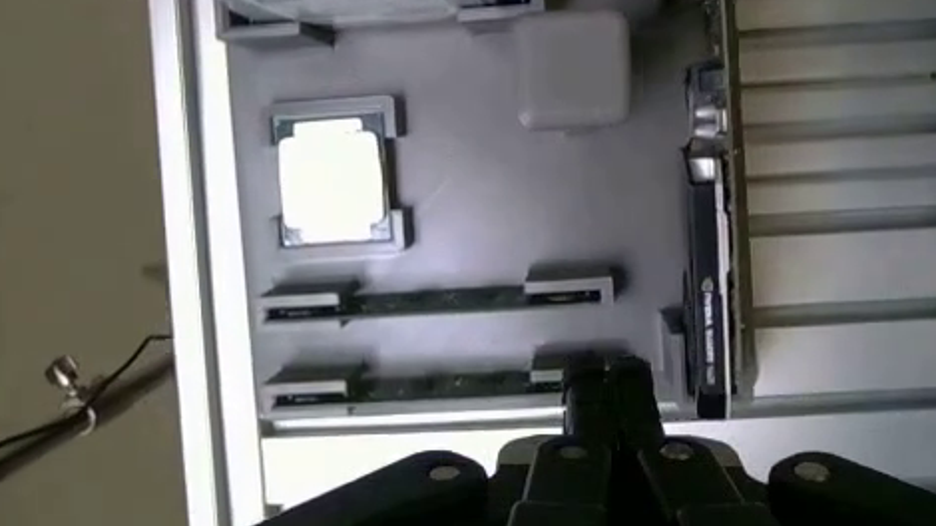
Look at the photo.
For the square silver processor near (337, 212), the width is 4.5 cm.
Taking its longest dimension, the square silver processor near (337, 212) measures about 6.4 cm.
